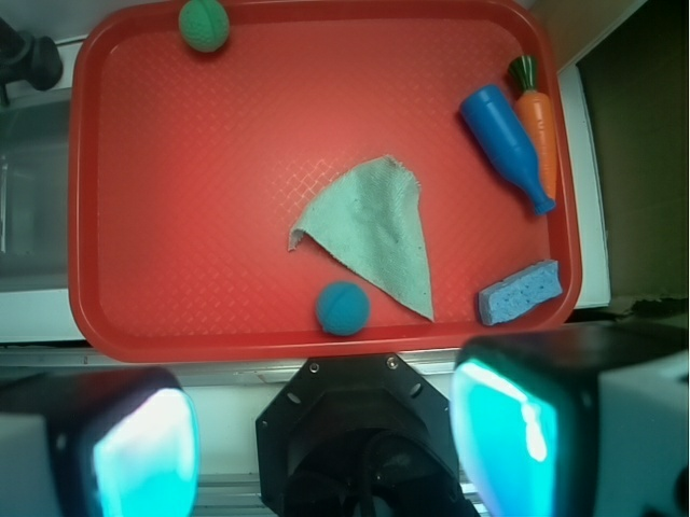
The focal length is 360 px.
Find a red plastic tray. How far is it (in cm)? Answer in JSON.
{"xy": [216, 215], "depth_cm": 28.2}
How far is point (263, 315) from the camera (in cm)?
27.9
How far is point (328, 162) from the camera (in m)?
0.29
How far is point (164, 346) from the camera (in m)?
0.27
